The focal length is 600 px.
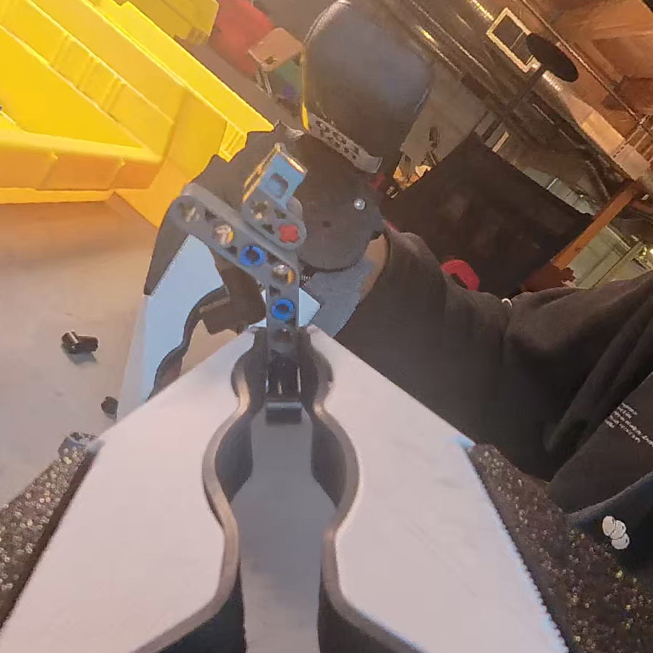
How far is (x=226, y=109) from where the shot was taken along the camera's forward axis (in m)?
0.659

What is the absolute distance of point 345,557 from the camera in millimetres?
75

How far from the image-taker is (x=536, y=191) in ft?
4.852

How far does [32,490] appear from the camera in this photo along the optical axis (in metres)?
0.083

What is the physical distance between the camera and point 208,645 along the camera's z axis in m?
0.065

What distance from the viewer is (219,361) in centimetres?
11.7

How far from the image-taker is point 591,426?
1.339ft

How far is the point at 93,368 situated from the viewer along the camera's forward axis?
0.277 metres

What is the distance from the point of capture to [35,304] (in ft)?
0.947

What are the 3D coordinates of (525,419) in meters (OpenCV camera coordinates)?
(0.150, 0.076, 0.459)
